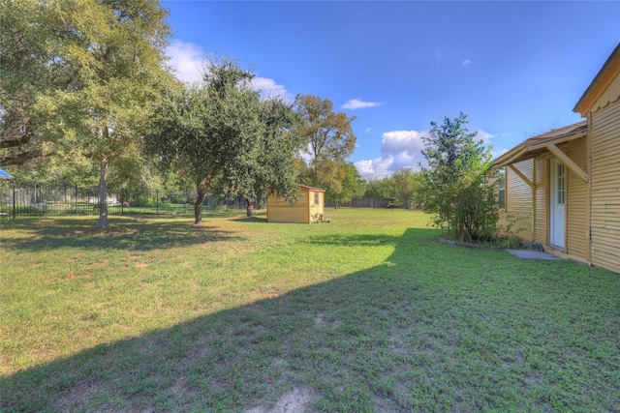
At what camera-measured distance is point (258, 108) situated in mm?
8352

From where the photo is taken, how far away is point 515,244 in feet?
25.2

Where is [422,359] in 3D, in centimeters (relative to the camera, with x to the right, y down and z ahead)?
(95, 129, 231)

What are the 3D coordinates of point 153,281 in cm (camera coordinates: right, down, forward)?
(-258, 125, 451)

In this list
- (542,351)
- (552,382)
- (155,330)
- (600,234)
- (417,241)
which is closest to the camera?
(552,382)

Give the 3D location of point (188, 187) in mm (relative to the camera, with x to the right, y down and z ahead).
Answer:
(-6785, -1081, 15273)

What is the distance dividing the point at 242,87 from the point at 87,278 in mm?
6903

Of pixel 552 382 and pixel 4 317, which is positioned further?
pixel 4 317

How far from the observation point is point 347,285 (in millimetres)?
4262

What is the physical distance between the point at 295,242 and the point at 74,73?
894cm

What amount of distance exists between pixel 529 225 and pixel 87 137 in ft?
43.3

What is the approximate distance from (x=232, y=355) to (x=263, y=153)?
20.6 feet

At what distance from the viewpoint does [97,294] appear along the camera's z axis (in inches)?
154

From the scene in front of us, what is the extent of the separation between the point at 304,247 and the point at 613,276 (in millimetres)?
6081

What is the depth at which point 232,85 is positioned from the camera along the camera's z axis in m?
8.85

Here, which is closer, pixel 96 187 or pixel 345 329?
pixel 345 329

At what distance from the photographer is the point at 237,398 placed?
1844 mm

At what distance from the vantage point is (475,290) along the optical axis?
4.00 metres

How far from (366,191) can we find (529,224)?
40.2 meters

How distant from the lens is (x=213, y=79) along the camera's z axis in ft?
30.0

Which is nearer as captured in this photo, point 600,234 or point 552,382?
point 552,382

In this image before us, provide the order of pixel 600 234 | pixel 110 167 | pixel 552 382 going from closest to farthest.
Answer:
pixel 552 382 → pixel 600 234 → pixel 110 167

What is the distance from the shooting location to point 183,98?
8.27 meters
